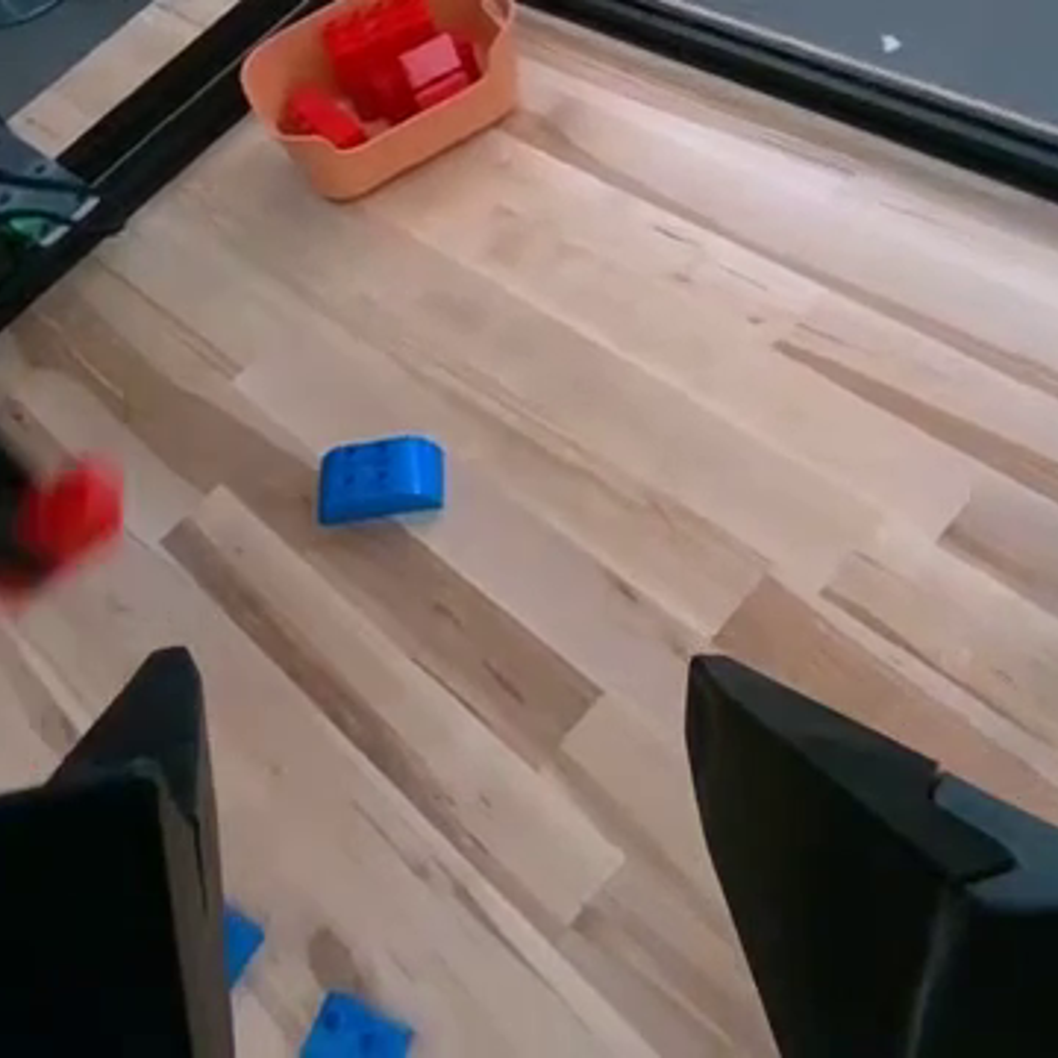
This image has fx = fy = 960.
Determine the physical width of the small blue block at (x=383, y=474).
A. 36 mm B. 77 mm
A.
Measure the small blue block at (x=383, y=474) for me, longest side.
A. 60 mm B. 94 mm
A.
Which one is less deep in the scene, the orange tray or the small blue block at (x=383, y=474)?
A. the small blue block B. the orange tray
A.
